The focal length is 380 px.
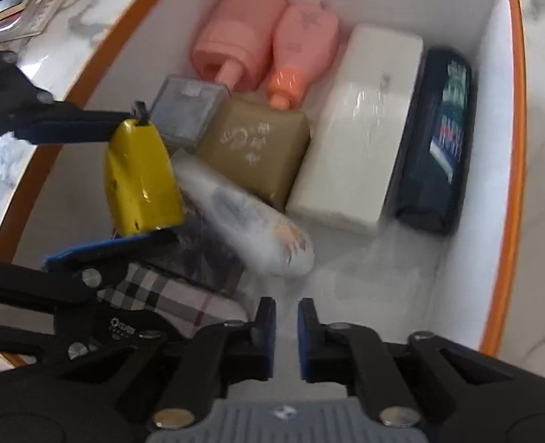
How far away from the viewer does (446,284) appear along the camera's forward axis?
0.186 m

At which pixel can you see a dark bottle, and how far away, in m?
(440, 141), 0.210 m

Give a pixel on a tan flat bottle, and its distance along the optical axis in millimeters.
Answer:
(254,144), 216 millimeters

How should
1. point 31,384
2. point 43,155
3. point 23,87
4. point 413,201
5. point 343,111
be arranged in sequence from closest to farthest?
point 31,384, point 23,87, point 43,155, point 413,201, point 343,111

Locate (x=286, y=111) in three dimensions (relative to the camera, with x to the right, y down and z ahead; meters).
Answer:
(0.008, -0.065, 0.222)

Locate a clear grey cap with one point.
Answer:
(187, 106)

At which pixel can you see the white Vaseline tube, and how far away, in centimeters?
(254, 223), 18.9 centimeters

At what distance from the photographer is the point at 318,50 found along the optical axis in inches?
10.00

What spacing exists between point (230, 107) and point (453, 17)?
0.174 metres

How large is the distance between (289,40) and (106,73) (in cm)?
12.8

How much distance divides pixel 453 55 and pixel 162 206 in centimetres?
21.6

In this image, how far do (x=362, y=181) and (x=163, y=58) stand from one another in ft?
0.512

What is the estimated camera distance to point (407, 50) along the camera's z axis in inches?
9.38

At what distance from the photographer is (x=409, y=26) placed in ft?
0.830

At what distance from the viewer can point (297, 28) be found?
9.87 inches

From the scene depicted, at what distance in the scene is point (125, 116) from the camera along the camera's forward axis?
0.164 metres

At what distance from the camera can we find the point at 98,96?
19.5cm

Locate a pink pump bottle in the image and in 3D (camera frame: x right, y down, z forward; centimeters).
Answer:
[238,34], at (-2.5, -13.0, 24.5)

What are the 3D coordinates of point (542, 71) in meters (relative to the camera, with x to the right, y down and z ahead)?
(0.233, -0.130, 0.255)

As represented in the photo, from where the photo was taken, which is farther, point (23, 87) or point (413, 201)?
point (413, 201)

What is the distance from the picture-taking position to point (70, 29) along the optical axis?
36.5cm

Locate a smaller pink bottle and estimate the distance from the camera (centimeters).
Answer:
(302, 43), 25.0 centimeters
